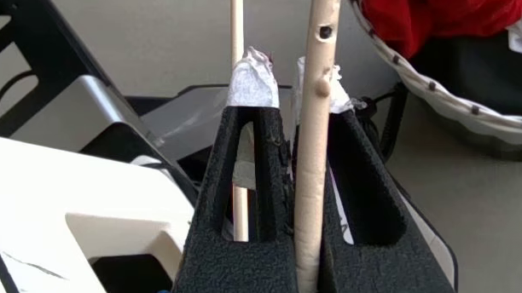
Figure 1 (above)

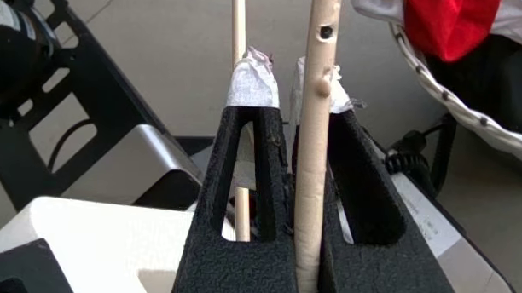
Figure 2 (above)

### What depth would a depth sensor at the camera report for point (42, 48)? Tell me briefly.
About 50.5 centimetres.

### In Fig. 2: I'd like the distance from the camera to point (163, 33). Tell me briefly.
I'd estimate 104.5 centimetres.

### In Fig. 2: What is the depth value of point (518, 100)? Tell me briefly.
Close to 53.8 centimetres.

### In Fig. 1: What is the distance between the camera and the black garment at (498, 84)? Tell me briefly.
Close to 52.7 centimetres.

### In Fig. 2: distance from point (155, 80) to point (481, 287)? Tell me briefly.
Approximately 67.2 centimetres.

